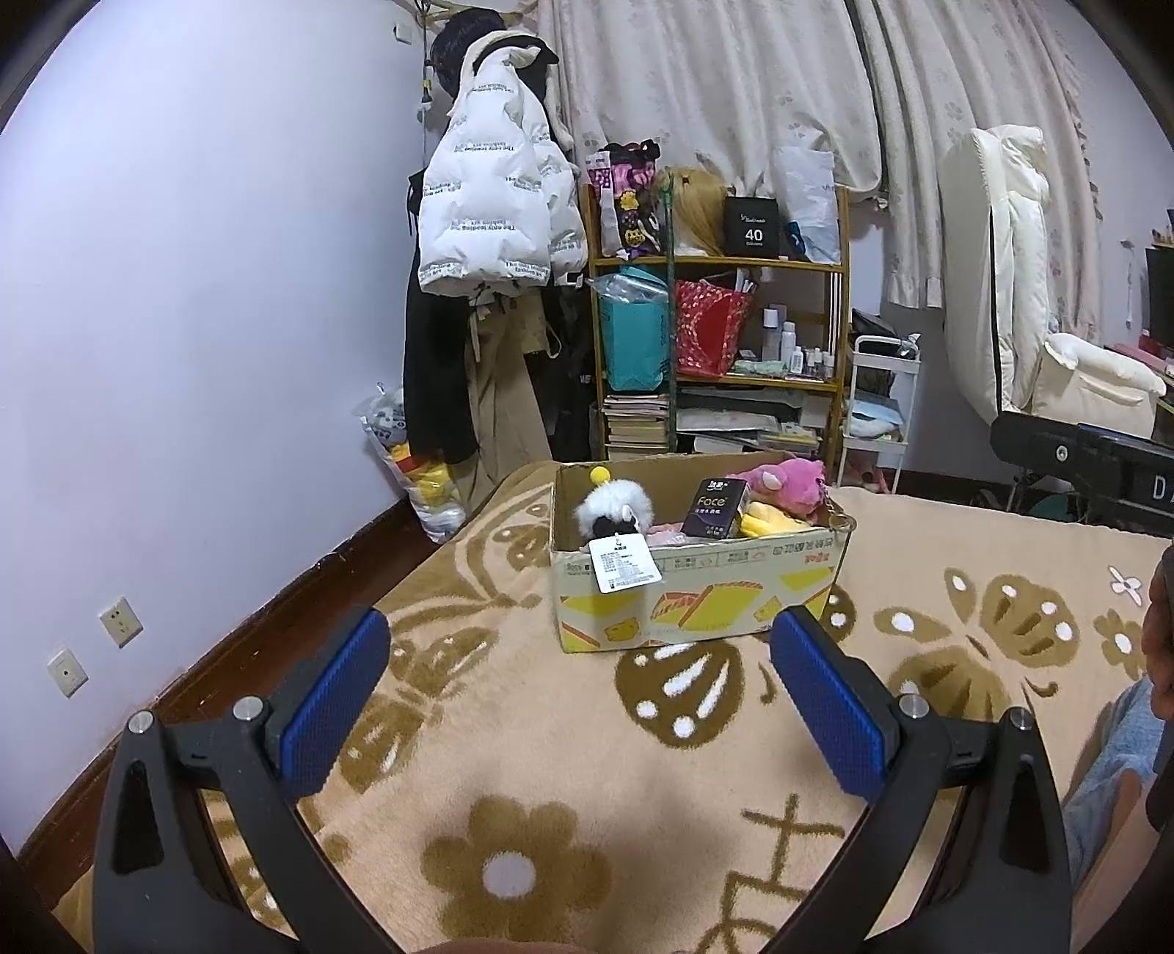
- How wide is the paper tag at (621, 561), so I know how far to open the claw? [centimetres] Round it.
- roughly 4cm
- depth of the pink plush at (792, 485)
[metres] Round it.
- I'd say 0.35m.
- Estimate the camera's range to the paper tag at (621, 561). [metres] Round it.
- Approximately 0.30m.
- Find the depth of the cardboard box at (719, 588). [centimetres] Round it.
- Roughly 33cm from the viewpoint.
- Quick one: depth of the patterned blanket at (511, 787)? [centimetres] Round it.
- Maybe 26cm.
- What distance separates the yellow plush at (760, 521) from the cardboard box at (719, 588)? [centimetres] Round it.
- Roughly 7cm in a straight line.
